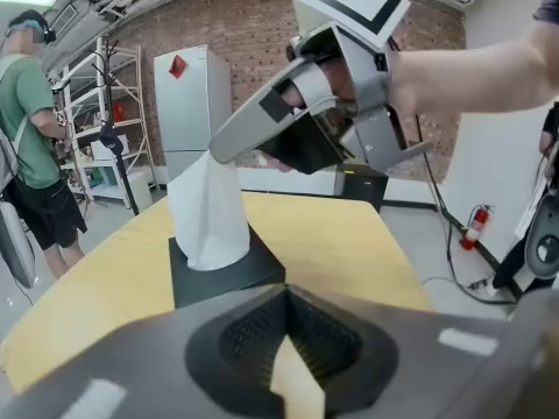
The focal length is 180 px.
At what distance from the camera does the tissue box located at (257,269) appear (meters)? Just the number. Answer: 0.172
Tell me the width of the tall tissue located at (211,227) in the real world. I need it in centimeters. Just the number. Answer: 6.9
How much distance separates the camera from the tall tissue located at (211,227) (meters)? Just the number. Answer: 0.159
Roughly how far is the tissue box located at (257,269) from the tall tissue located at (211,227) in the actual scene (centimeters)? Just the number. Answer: 6.4
